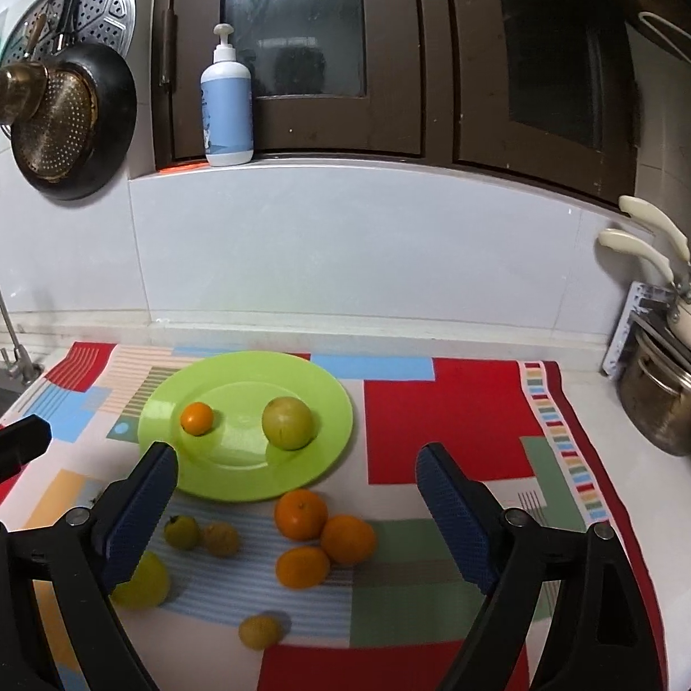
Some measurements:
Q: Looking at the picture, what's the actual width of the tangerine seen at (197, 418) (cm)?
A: about 3.5 cm
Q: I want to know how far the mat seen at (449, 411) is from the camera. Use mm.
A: about 354 mm
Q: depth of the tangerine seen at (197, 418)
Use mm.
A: about 322 mm
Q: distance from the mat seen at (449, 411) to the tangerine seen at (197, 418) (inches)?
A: about 10.6 in
